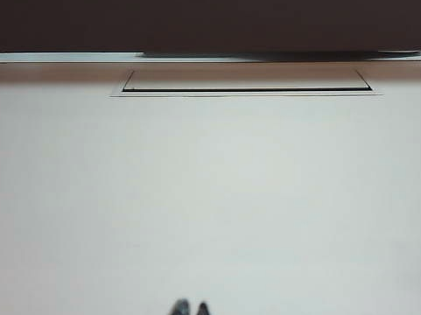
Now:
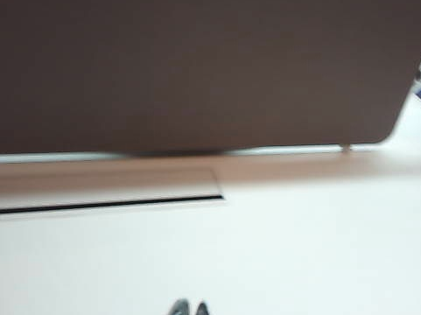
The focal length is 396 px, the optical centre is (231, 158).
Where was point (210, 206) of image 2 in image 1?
[360, 99]
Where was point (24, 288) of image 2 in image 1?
[169, 138]
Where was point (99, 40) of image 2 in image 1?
out of view
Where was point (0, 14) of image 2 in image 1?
out of view
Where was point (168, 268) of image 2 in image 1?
[316, 137]
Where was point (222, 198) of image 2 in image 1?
[376, 91]
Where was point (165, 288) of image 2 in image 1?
[314, 151]
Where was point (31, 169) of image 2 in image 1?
[177, 66]
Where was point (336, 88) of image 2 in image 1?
out of view
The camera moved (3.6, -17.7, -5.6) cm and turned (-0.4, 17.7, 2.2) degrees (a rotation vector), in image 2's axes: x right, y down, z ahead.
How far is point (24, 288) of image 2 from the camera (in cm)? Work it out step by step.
In image 1: (169, 138)
Lens distortion: small
Without the rotation = (169, 138) rotated by (0.4, -17.7, -2.2) degrees = (32, 138)
Parallax in y = 138 - 288 = -150 px
Pixels from centre = 138 - 158 = -20 px
Depth = (focal length * move down - pixels from centre * move ahead) / parallax = (396 * (-17.7) - (-20) * (-5.6)) / (-150) = (-7009.2 - 112) / (-150) = -7121.2 / (-150) = 47.5 cm
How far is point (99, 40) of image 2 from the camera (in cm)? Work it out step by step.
In image 1: out of view, so can't triangulate
Depth: about 59.8 cm
